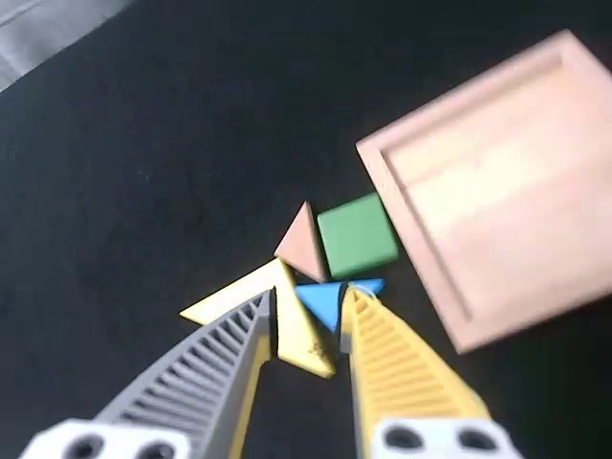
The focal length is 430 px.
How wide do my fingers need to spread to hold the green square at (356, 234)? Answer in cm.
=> 3.7 cm
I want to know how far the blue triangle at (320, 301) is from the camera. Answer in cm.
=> 22.8 cm
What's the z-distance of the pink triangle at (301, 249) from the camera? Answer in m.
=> 0.243 m
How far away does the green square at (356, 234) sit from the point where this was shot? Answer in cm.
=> 23.0 cm
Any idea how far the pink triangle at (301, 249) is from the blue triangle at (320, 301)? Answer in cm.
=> 3.2 cm
